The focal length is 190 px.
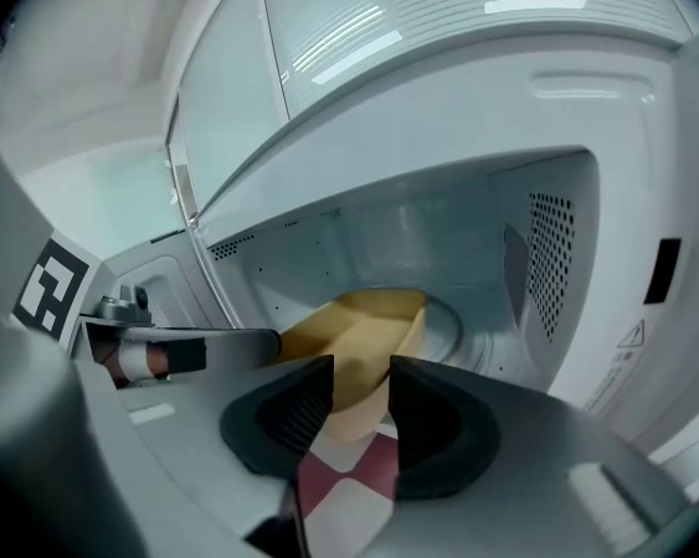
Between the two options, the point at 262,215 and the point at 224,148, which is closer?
the point at 262,215

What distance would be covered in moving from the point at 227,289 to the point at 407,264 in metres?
0.31

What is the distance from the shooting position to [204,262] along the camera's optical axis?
0.621ft

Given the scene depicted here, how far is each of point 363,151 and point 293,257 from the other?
269 mm

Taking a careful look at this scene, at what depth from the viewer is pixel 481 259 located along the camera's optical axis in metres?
0.27

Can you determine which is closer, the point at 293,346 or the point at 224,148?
the point at 293,346

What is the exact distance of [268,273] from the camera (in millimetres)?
270

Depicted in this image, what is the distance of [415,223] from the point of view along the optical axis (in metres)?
0.32

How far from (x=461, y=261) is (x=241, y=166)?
33.2 centimetres

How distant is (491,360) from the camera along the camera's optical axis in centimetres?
15.8

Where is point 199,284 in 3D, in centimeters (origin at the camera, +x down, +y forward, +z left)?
(0.8, 18.9, 17.4)

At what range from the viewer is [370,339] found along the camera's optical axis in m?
0.17

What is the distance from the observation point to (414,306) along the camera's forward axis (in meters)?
0.17

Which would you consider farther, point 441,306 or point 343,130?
point 441,306

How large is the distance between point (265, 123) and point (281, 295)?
0.61 m

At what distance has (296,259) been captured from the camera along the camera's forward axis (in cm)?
31.2

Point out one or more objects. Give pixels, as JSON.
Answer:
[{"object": "white microwave", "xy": [491, 103]}, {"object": "red-and-white checked cloth", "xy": [342, 500]}]

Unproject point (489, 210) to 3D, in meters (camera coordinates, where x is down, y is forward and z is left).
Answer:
(-0.106, 0.234, -0.217)
